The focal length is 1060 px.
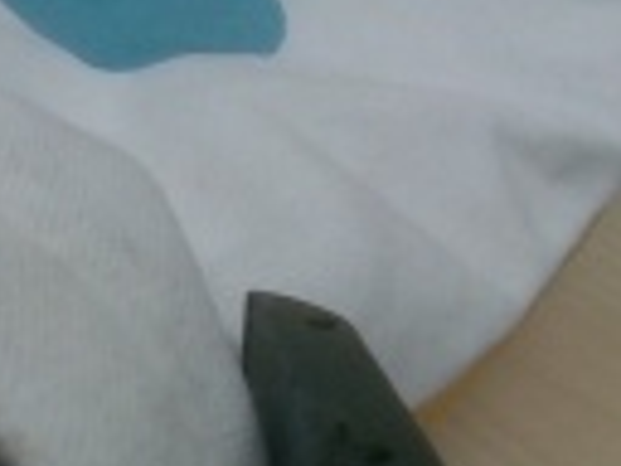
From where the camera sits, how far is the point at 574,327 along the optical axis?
0.257 meters

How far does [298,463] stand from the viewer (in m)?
0.082

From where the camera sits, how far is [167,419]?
0.085 m

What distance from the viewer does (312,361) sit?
0.296 feet

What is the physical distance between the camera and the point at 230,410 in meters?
0.091

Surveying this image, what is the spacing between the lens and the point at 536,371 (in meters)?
0.243
